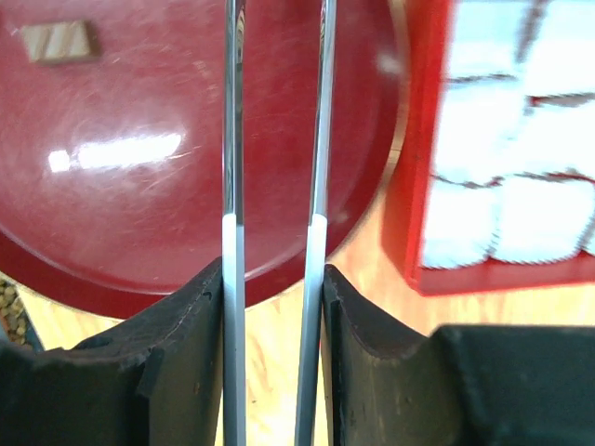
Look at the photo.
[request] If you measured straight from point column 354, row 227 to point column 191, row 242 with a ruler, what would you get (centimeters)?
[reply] Somewhere around 11.8 cm.
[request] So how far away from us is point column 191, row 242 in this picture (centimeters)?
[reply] Close to 28.8 cm.
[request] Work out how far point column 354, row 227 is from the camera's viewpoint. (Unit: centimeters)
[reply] 27.7 cm.
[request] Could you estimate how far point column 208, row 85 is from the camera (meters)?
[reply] I'd estimate 0.248 m.
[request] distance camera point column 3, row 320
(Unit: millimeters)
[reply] Approximately 312 mm.
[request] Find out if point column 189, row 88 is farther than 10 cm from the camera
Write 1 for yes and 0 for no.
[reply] 1
